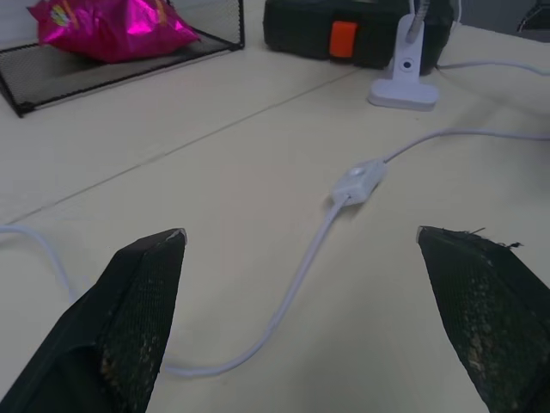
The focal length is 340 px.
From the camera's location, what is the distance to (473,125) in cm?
34.0

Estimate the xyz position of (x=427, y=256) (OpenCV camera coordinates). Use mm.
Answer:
(45, 14, 99)

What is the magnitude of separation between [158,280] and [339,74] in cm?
41.2

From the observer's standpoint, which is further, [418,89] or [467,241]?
[418,89]

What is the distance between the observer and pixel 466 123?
342mm

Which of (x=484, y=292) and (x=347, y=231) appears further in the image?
(x=347, y=231)

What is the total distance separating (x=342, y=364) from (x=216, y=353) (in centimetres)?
6.1

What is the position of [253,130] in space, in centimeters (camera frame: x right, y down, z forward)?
(-2.0, -7.5, 32.9)

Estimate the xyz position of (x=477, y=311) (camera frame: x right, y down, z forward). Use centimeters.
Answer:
(4.5, 2.3, 7.4)

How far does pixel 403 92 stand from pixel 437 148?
87 millimetres

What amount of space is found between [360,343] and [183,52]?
464mm

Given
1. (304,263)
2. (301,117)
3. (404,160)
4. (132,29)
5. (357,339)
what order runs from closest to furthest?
(357,339)
(304,263)
(404,160)
(301,117)
(132,29)

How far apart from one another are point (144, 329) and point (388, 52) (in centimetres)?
44.4

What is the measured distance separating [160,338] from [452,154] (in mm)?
297

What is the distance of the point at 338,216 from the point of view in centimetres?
24.1

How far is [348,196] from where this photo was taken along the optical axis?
0.745 feet

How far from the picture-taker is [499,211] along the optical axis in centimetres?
24.6

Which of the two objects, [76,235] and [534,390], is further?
[76,235]

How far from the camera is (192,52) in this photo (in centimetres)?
48.2

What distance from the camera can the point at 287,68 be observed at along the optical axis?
0.442m

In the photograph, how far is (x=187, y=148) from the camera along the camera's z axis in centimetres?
30.8

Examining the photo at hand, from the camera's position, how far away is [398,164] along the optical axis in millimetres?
285

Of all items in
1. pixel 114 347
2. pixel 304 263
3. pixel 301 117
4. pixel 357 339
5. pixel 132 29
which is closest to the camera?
pixel 114 347
